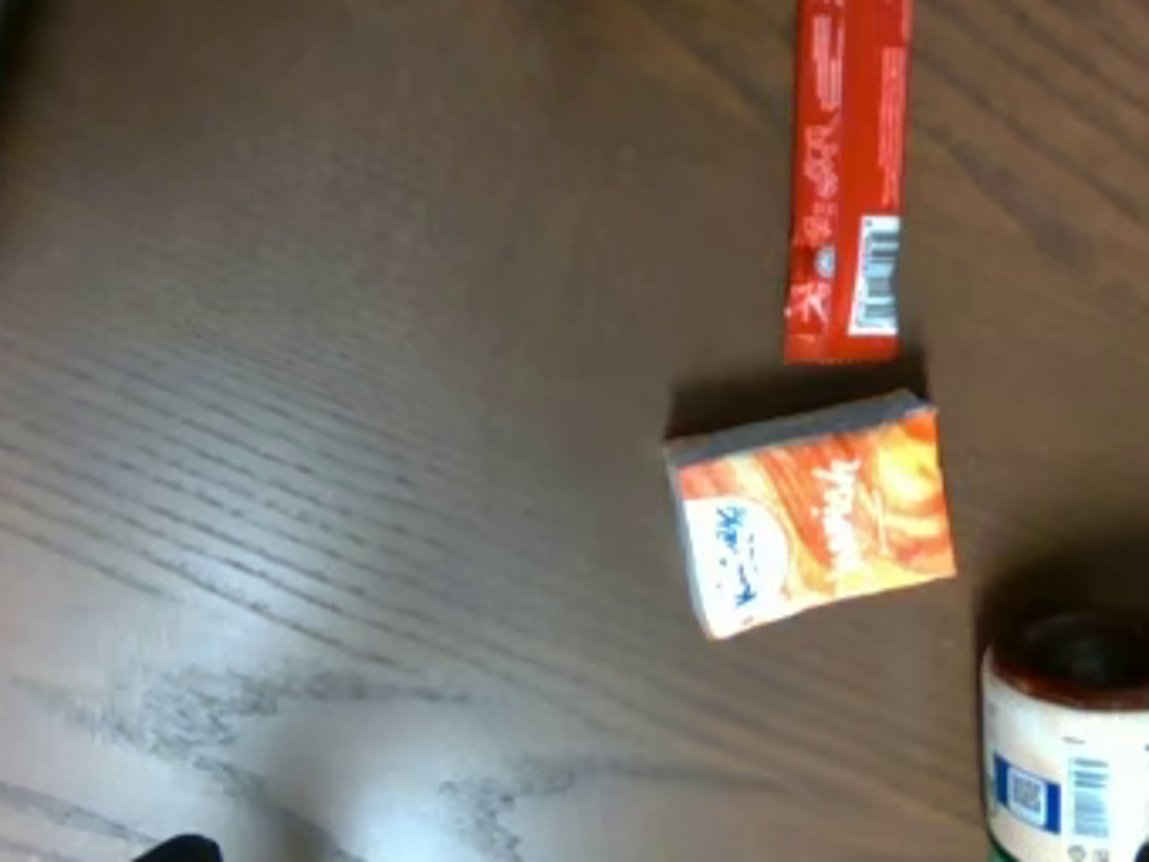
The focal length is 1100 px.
> Judging by the image, how wide do you think the orange packet is in centimeters?
7.2
> depth from camera for the orange packet
[centimeters]
29.3
